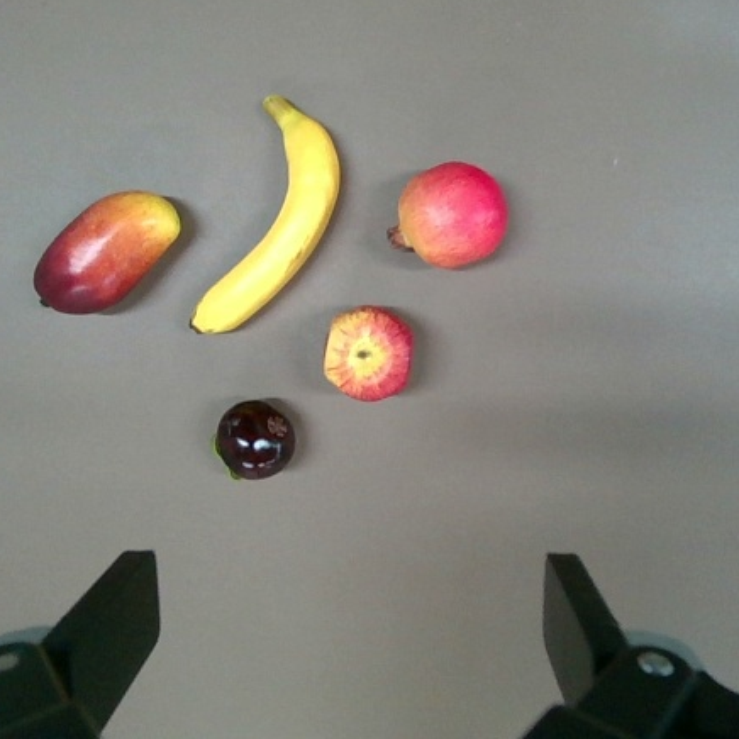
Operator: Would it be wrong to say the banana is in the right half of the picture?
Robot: yes
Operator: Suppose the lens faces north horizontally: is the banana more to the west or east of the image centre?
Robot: west
